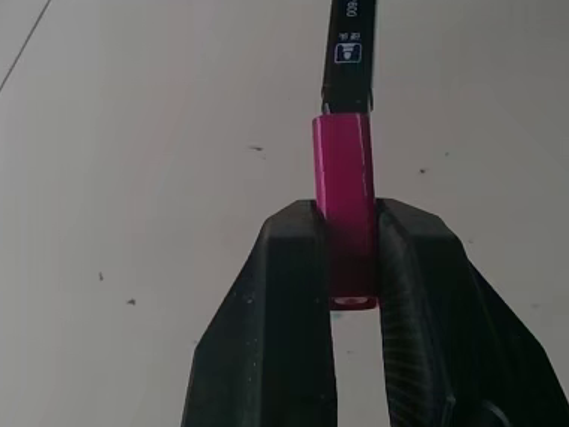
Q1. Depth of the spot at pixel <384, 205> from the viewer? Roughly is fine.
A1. 4 inches

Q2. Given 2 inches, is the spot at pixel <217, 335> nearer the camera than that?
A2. no

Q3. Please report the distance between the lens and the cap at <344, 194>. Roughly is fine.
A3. 4 inches

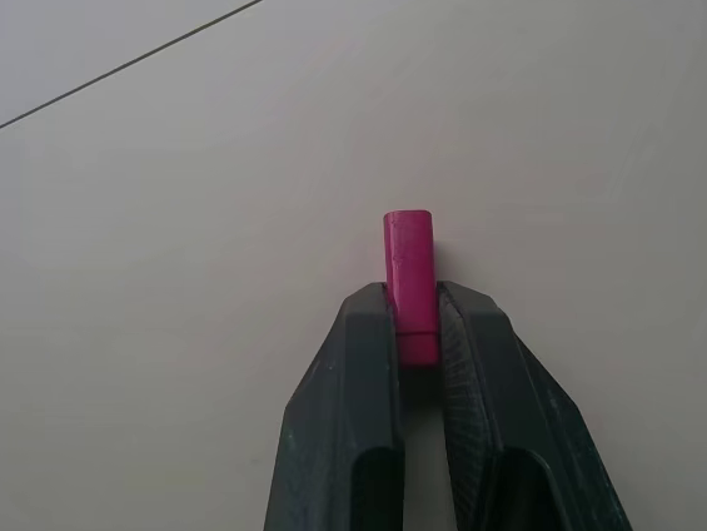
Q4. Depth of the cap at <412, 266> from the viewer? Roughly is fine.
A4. 4 inches

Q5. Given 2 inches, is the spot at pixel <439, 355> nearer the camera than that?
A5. no

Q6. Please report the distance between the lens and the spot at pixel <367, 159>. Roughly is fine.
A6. 5 inches

